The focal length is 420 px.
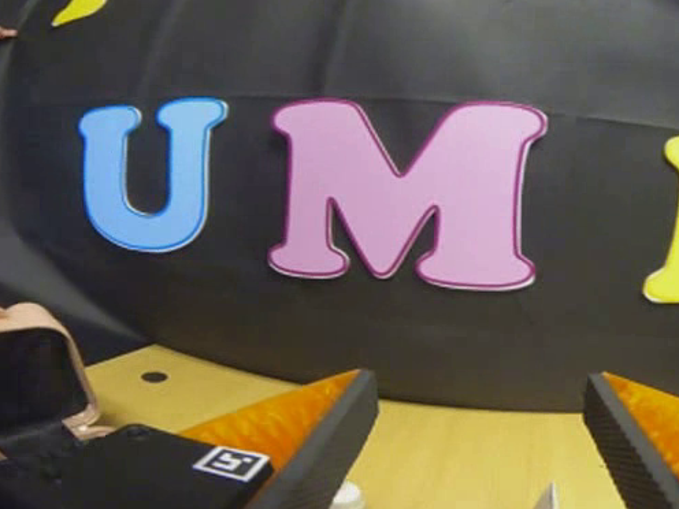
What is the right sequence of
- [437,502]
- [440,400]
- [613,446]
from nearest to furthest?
[613,446] < [437,502] < [440,400]

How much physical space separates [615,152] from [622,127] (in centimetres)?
4.1

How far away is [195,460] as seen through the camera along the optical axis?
0.081 m

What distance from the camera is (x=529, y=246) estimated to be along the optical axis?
1.654ft

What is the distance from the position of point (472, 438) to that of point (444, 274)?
1.018 feet

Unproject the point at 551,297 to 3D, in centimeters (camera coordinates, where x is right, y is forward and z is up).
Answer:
(28.4, 51.1, -7.0)

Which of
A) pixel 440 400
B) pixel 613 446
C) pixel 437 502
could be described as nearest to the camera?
pixel 613 446

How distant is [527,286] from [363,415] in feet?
1.494

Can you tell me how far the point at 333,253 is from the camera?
601 mm

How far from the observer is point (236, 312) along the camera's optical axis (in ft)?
2.340

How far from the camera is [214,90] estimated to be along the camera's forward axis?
0.628 m

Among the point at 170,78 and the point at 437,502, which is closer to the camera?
the point at 437,502

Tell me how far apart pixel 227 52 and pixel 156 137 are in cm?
21.9

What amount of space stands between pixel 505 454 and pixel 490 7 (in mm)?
749

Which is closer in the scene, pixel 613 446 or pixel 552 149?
pixel 613 446

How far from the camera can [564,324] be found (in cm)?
51.4

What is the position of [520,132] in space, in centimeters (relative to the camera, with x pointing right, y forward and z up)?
(22.2, 47.0, 17.9)

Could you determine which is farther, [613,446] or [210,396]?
[210,396]

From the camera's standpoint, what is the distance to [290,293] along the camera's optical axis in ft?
2.148

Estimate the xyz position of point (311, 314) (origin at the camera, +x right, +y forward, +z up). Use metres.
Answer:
(-0.048, 0.652, -0.105)

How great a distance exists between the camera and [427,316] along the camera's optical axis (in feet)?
1.909

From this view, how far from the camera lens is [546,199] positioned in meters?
0.481

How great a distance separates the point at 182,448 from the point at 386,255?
502 mm
